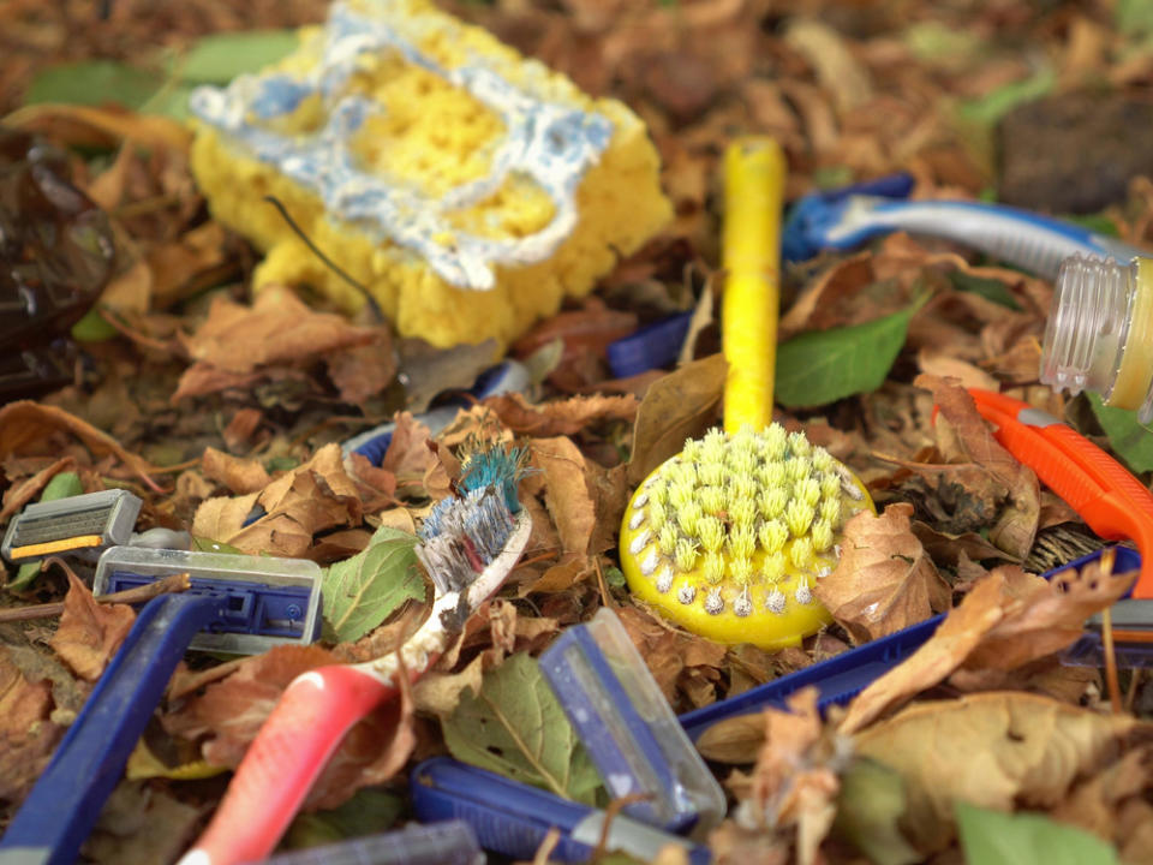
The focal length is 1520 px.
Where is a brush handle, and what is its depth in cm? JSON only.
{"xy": [752, 279], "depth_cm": 42.9}
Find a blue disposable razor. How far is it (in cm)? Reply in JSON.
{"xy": [856, 666], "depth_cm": 31.9}
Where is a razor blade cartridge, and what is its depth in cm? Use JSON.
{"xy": [632, 727], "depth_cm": 30.0}
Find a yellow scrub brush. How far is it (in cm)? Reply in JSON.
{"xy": [751, 470], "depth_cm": 34.0}
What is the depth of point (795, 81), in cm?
58.8
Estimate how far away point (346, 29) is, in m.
0.451
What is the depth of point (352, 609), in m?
0.338
